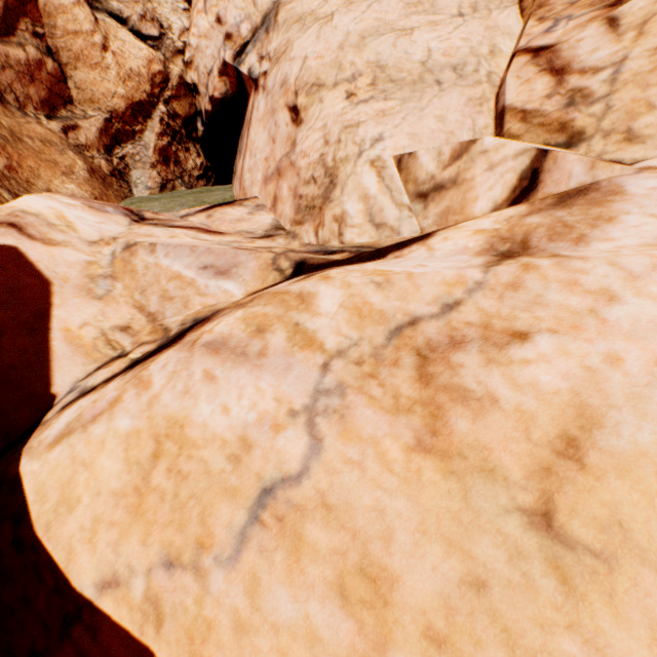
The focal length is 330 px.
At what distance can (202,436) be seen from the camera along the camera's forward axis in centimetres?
321

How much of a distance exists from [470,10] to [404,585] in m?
12.9

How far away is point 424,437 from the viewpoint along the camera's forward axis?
271 centimetres

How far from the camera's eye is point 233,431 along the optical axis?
317 cm

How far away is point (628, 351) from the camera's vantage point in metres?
2.45

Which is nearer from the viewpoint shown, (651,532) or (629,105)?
(651,532)

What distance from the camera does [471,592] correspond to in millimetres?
2072

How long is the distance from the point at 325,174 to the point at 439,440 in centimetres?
625

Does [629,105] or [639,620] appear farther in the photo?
[629,105]

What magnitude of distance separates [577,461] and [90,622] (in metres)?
3.91

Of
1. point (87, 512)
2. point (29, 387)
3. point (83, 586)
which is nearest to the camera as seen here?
point (83, 586)

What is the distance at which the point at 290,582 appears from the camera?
2328 millimetres

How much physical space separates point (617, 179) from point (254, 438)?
524cm

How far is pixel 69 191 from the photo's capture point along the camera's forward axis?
37.1 feet

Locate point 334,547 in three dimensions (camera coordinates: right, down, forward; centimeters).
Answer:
(4, 159, 239)

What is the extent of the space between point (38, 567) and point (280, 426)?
2.41 m

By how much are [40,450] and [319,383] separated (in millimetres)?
3129

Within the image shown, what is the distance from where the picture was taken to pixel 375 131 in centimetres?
699

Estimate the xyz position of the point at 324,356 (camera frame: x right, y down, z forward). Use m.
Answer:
(-0.04, 0.30, 3.48)

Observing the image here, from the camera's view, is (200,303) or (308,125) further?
(308,125)

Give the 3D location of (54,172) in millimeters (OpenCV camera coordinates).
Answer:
(-9148, -5200, 10984)

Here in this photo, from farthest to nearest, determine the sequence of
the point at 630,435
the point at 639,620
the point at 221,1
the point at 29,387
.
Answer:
1. the point at 221,1
2. the point at 29,387
3. the point at 630,435
4. the point at 639,620

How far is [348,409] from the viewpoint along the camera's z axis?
3.04 m
